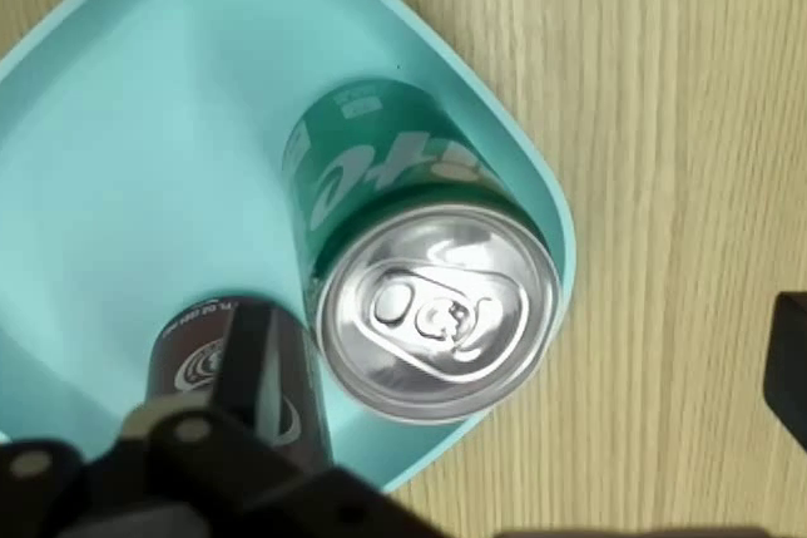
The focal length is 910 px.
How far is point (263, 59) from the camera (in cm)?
27.7
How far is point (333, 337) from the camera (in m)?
0.20
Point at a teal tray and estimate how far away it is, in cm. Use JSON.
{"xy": [89, 211], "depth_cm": 29.1}
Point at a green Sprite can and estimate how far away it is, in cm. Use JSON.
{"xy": [424, 255], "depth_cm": 19.2}
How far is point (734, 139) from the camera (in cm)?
31.1
